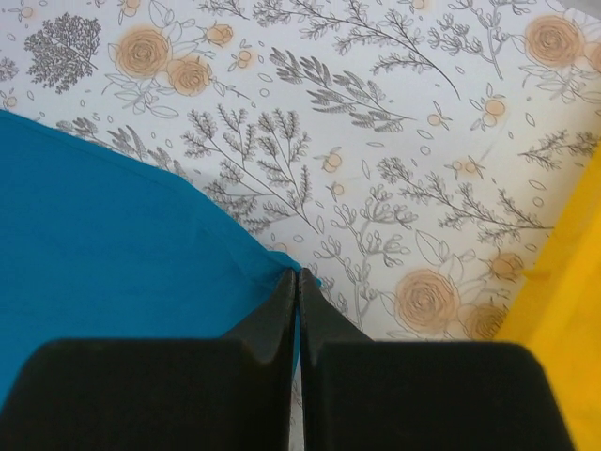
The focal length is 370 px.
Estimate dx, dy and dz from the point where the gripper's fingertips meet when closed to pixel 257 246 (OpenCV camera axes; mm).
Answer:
(-24, -9, 72)

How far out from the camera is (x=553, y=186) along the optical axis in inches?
9.33

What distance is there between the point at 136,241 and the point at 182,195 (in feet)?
0.13

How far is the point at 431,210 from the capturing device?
0.24 m

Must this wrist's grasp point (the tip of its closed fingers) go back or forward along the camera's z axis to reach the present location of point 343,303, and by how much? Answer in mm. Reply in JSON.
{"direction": "forward", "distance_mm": 82}

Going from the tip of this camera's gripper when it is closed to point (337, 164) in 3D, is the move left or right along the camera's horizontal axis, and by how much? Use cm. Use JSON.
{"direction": "right", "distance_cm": 2.6}

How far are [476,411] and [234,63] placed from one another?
273 mm

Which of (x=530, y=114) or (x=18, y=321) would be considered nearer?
(x=18, y=321)

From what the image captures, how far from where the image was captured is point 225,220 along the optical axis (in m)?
0.23

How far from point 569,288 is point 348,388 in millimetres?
180

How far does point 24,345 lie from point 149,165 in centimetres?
13.3

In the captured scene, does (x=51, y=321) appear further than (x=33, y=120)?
No

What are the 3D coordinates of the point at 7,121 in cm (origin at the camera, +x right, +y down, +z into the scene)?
(-20.6, -7.6, 25.6)

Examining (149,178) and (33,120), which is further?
(33,120)

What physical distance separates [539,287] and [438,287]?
0.179 feet

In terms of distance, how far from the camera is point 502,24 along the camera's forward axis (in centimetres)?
25.7

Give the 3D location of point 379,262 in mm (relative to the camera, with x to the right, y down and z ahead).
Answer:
(50, 21, 234)

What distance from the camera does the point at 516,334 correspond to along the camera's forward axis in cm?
19.1

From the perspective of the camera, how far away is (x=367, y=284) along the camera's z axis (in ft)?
0.76

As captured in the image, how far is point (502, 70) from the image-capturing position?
251 millimetres

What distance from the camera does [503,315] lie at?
22.6 centimetres

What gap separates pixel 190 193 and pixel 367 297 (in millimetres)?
130

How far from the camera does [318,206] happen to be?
24.1 centimetres

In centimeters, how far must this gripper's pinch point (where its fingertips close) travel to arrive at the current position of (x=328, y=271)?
8.8

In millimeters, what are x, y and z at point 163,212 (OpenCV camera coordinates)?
(-85, -10, 229)
